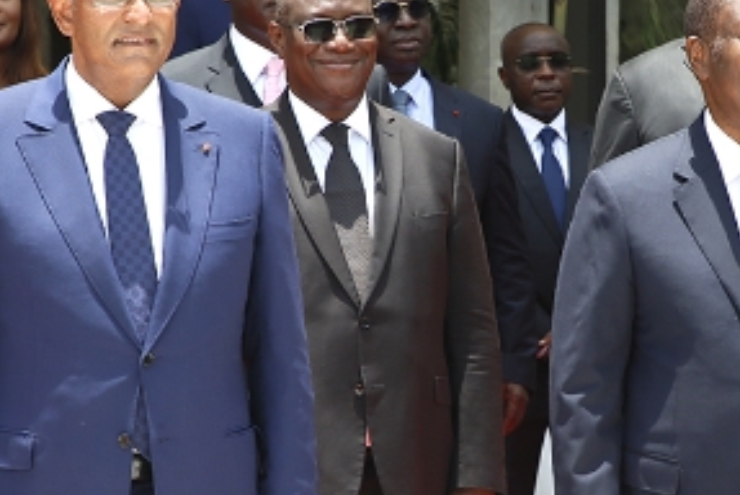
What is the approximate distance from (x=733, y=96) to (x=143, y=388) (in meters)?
1.45

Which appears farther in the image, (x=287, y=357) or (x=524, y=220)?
(x=524, y=220)

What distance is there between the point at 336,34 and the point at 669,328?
1198mm

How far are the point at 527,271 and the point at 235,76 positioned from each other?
1.47m

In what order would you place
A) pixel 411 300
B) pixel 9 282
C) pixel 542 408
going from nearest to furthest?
1. pixel 9 282
2. pixel 411 300
3. pixel 542 408

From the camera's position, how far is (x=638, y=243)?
15.4ft

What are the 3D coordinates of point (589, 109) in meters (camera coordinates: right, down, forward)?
(1.06, -0.67, 10.91)

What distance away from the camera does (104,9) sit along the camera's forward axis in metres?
4.20

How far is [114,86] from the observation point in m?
4.27

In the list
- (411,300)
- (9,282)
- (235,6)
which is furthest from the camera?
(235,6)

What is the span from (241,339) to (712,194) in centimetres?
111

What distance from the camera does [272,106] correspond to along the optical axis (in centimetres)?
549

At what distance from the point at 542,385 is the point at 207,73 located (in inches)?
78.0

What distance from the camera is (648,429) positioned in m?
4.69

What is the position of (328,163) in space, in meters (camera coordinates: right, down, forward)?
(-0.10, -0.20, 5.40)

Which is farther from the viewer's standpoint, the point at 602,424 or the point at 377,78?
the point at 377,78

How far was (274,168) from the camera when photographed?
14.4 feet

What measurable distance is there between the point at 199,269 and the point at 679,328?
1073mm

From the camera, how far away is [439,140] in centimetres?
552

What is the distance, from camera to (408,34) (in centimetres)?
738

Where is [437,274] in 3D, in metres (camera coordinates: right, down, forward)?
(0.16, 0.06, 5.37)

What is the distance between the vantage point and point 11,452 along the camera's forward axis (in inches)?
162

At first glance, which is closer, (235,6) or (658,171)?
(658,171)
